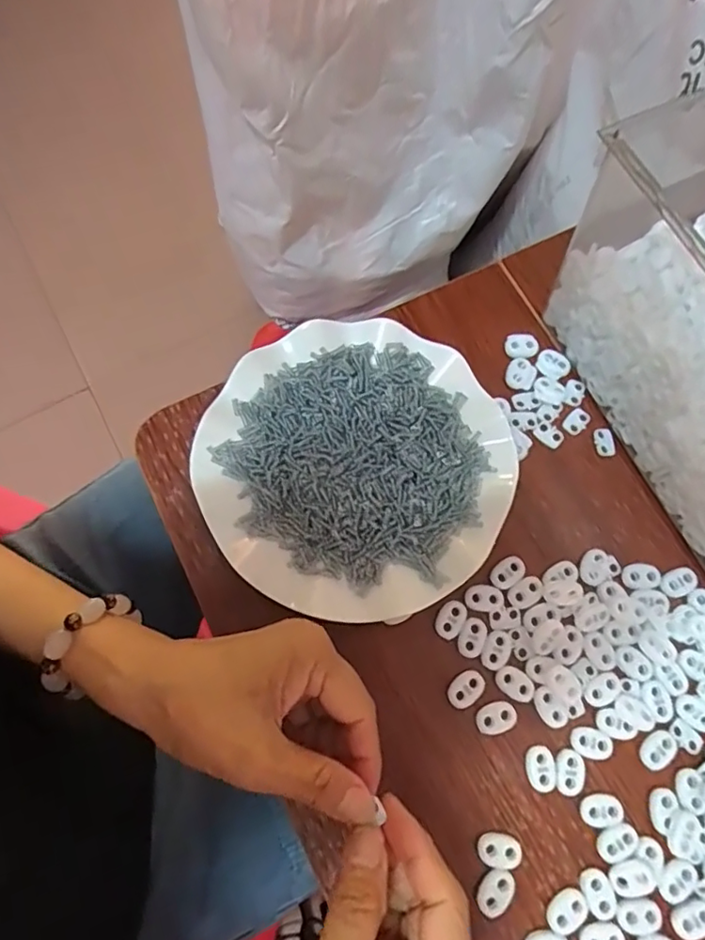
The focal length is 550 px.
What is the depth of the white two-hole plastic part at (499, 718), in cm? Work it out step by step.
Opposite edges: (475, 718), (517, 718)
Physical span ≈ 2.4 cm
Span in pixels = 517 - 475 = 42 px
Distance from the camera = focal length · physical span / span in pixels = 550 · 2.4 / 42 = 31.4 cm
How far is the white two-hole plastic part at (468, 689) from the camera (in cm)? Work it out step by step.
Opposite edges: (480, 673), (451, 705)
Physical span ≈ 2.4 cm
Span in pixels = √((480 - 451)² + (705 - 673)²) = 43 px
Distance from the camera = focal length · physical span / span in pixels = 550 · 2.4 / 43 = 30.7 cm
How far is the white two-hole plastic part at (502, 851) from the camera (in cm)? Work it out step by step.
Opposite edges: (477, 851), (522, 851)
Physical span ≈ 2.4 cm
Span in pixels = 522 - 477 = 45 px
Distance from the camera = focal length · physical span / span in pixels = 550 · 2.4 / 45 = 29.3 cm
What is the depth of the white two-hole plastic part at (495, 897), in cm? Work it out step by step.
Opposite edges: (494, 869), (494, 919)
Physical span ≈ 2.6 cm
Span in pixels = 919 - 869 = 50 px
Distance from the camera = focal length · physical span / span in pixels = 550 · 2.6 / 50 = 28.6 cm
